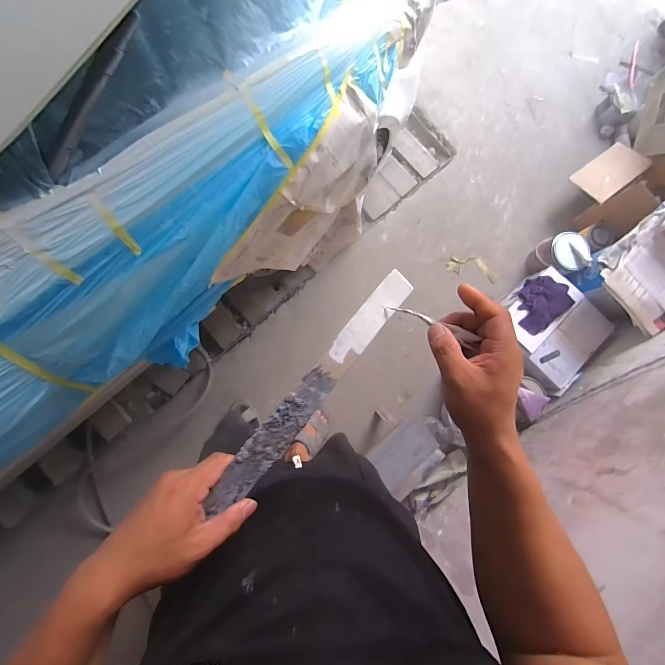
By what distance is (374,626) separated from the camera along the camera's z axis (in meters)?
0.246

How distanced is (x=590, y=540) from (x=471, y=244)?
112.9cm

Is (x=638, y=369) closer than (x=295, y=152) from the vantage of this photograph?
No

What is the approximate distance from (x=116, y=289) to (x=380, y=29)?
72.7 centimetres

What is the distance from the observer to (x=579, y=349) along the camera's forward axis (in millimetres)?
1315

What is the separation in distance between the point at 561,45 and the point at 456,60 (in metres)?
0.616

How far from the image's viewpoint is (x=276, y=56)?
59.4cm

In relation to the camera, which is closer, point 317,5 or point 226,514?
point 226,514

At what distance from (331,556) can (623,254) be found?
4.543ft

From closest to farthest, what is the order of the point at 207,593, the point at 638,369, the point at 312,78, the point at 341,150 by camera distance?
the point at 207,593 → the point at 312,78 → the point at 341,150 → the point at 638,369

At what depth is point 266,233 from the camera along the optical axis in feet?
2.587

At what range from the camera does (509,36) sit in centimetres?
164.5

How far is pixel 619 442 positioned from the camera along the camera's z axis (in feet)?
2.927

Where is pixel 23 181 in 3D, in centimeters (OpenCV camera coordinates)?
(-42.5, -20.7, 45.7)

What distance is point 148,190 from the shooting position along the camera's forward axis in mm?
530

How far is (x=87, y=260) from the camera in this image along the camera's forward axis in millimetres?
529

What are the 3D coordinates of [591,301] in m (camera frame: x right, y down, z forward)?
(1.085, -0.131, 1.383)

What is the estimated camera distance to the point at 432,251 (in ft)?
4.635

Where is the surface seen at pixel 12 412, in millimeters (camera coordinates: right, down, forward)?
(-575, 144, 598)

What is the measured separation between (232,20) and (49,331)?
604mm

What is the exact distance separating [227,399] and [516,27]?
226.7 centimetres

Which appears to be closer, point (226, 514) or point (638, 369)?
point (226, 514)

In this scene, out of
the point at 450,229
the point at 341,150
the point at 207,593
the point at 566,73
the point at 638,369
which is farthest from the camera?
the point at 566,73
